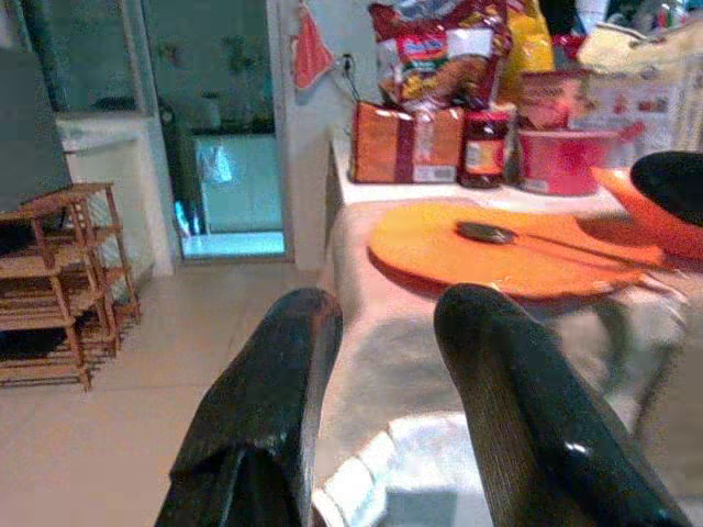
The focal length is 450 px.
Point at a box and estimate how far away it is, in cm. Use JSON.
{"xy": [401, 147], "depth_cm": 66.8}
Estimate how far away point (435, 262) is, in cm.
33.4
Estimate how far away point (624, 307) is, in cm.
29.4
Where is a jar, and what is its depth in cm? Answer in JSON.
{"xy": [484, 126], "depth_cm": 62.7}
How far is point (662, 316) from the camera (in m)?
0.30
